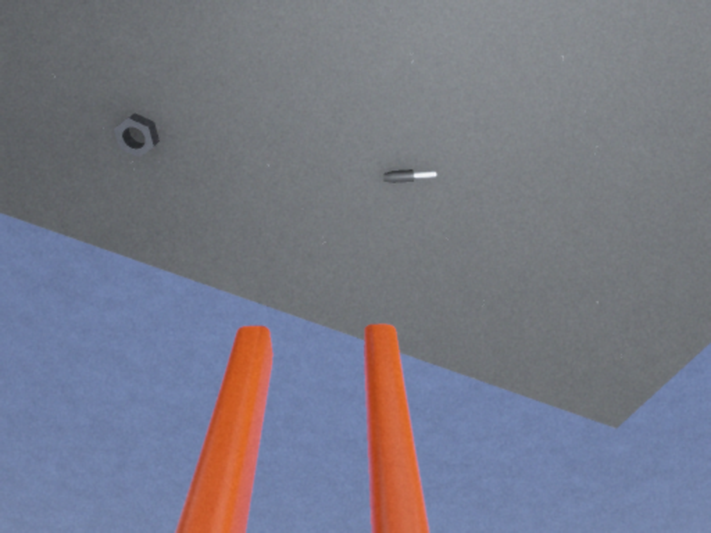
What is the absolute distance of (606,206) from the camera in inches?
16.49

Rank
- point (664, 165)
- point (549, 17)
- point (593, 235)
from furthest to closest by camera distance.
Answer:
point (593, 235) > point (664, 165) > point (549, 17)

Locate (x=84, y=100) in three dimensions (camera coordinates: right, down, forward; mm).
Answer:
(-199, -122, 372)

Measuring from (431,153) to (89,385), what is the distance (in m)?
1.60

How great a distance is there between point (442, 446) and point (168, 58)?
5.540ft

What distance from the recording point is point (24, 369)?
1585 millimetres

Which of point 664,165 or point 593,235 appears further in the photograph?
point 593,235

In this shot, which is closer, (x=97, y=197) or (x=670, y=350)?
(x=97, y=197)

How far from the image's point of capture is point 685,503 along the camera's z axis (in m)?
1.98

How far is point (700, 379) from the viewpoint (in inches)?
63.64

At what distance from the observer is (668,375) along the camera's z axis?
52.3 centimetres

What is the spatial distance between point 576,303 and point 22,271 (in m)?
1.44

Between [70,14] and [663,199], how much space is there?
1.525ft

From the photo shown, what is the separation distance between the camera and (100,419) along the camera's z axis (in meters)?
1.71

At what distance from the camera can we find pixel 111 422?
1.72 meters

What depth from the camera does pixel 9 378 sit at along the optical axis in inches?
63.15

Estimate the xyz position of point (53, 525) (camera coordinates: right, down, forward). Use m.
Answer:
(-1.219, 1.045, 2.045)

